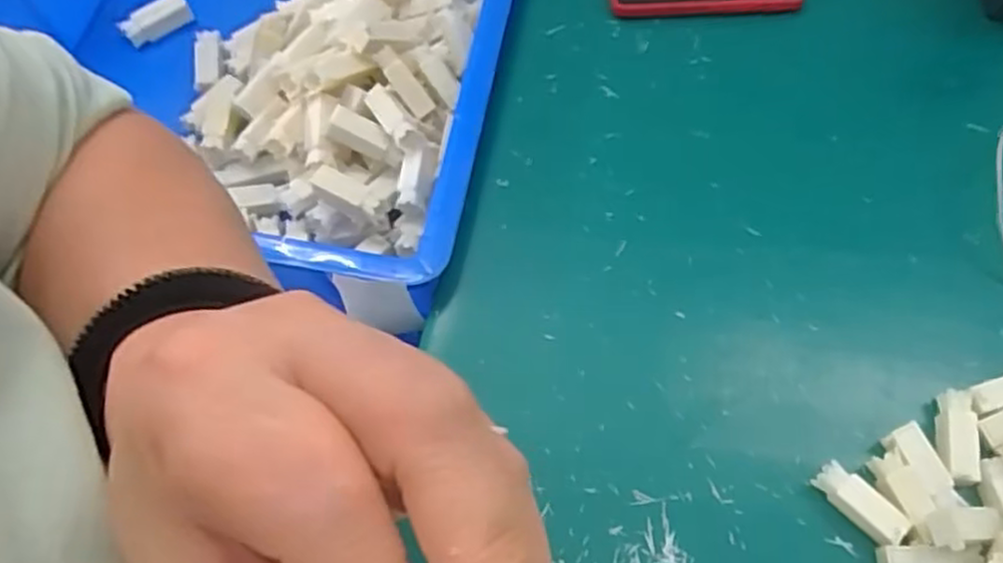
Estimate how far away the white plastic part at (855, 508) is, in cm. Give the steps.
Edge pixels: (820, 469), (902, 542)
Physical size: about 7.0 cm
Apparent size = sqrt((902 - 820)^2 + (542 - 469)^2) = 110 px
Focal length: about 720 px
Depth = focal length * physical size / apparent size = 720 * 7.0 / 110 = 45.8 cm
